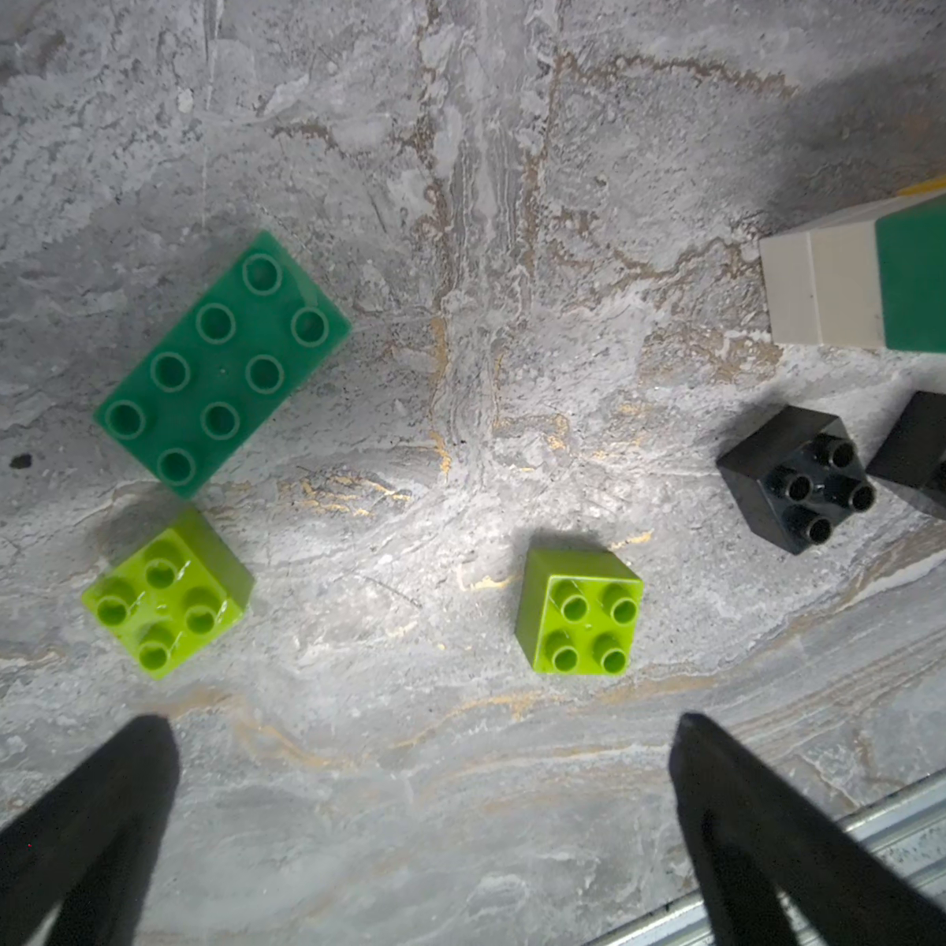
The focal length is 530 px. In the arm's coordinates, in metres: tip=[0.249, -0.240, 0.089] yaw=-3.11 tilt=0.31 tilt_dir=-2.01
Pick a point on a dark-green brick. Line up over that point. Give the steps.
Dark-green brick: at (222, 364)
Where the gripper would land: (390, 565)
Gap right in the picture ~ -0.043 m
Gap up in the picture ~ 0.061 m
Picture right, in the arm's axes = (cos(yaw), sin(yaw)) = (cos(-3.11), sin(-3.11)) = (-1.000, -0.032)
Picture up, in the arm's axes = (-sin(yaw), cos(yaw)) = (0.032, -1.000)
Move = gap right * picture right + gap up * picture up = -0.043 * (-1.000, -0.032) + 0.061 * (0.032, -1.000) = (0.045, -0.060) m
New position = tip + move = (0.249, -0.240) + (0.045, -0.060) = (0.294, -0.300) m
Length of the move = sqrt(0.045**2 + (-0.060)**2) = 0.075 m
Lined up before the move (within 0.02 m)? 0.075 >= 0.02, so no
